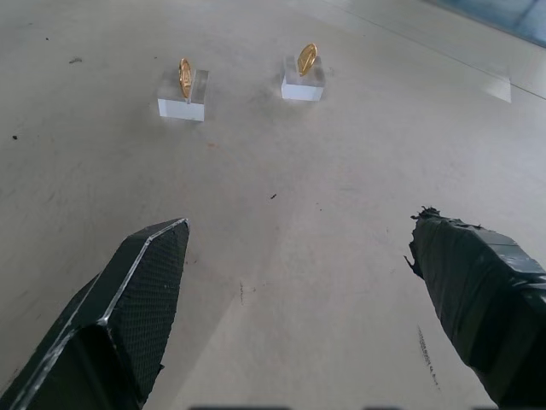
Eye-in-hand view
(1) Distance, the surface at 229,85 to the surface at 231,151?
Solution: 63 mm
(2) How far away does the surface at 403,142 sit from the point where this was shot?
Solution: 233 mm
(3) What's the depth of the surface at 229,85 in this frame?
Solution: 240 mm
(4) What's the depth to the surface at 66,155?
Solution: 184 mm
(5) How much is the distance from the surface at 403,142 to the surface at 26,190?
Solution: 230 mm
